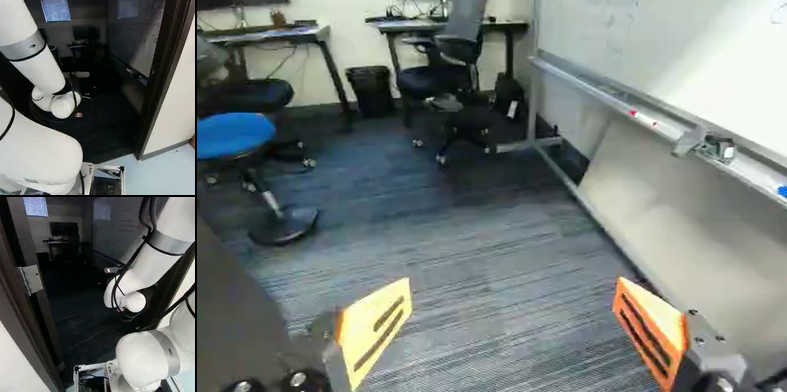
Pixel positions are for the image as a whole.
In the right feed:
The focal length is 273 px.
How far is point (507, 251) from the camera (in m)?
1.378
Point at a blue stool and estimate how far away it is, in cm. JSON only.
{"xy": [229, 136], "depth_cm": 107.3}
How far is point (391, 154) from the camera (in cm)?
213.8
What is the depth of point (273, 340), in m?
0.918
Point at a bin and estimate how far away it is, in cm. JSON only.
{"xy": [369, 90], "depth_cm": 258.5}
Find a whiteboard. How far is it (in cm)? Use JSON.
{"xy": [692, 29], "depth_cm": 75.7}
